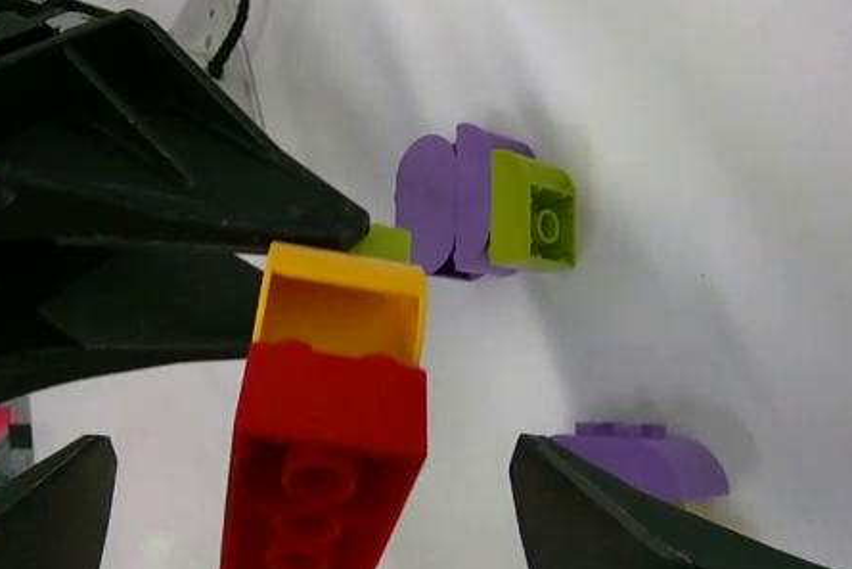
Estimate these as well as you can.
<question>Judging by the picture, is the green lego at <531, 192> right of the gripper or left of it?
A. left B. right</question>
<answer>B</answer>
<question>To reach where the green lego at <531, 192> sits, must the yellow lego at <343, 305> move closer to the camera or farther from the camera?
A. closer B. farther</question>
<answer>B</answer>
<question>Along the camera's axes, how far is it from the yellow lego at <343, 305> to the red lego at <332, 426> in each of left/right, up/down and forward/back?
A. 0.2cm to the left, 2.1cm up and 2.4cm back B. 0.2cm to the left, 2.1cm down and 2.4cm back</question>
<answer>B</answer>
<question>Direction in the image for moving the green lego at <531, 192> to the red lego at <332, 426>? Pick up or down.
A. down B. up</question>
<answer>A</answer>
